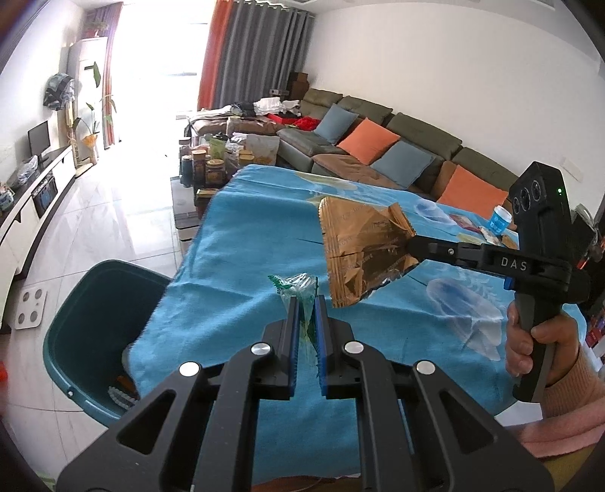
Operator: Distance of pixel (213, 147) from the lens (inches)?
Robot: 41.1
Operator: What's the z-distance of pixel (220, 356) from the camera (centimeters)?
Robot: 14.7
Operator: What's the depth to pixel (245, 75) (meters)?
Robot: 2.728
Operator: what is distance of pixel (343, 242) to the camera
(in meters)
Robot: 0.171
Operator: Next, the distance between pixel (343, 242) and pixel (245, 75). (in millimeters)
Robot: 3693
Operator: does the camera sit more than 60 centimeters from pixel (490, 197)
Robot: Yes.
